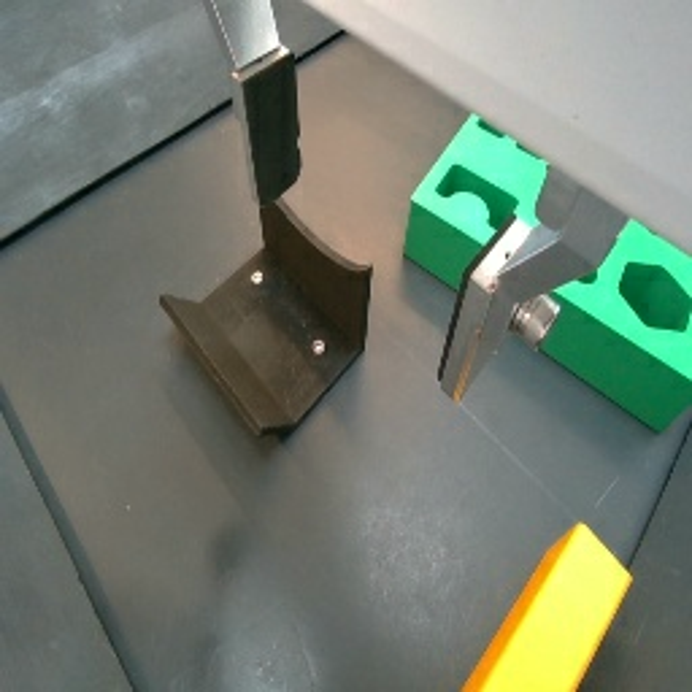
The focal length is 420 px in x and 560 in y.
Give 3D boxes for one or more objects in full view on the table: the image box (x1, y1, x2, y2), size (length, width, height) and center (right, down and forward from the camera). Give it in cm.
- black plastic bracket: [159, 203, 373, 435], [11.8, 10.5, 6.1], [-6.1, -1.7, 31.7] cm

